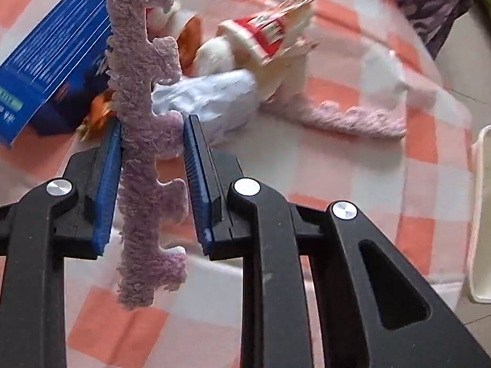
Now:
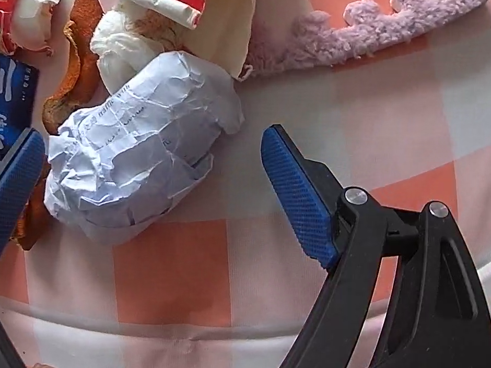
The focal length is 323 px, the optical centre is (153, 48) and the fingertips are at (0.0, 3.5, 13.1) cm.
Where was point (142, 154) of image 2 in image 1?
[220, 105]
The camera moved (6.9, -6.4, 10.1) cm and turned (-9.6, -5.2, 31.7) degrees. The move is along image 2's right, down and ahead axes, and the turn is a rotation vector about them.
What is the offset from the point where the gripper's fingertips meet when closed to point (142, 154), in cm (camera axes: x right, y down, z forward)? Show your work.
Match in image 1: (220, 105)
Lens distortion: small
Without the rotation = (220, 105) rotated by (9.6, 5.2, -31.7) degrees = (255, 1)
Disparity in y = 1 − 154 = -153 px
Pixels from centre = 1 − 48 = -47 px
Depth = (focal length × move down − pixels from centre × move ahead) ÷ disparity = (323 × (-6.4) − (-47) × 10.1) ÷ (-153) = (-2067.2 − (-474.7)) ÷ (-153) = -1592.5 ÷ (-153) = 10.4 cm
Right of the camera ≈ -0.4 cm
Down from the camera ≈ 3.6 cm
From the fingertips = (right, down, depth) − fingertips = (-0.4, 3.6, 10.4) − (0.0, 3.5, 13.1) = (-0.4, 0.1, -2.7) cm
Between the fingers? yes
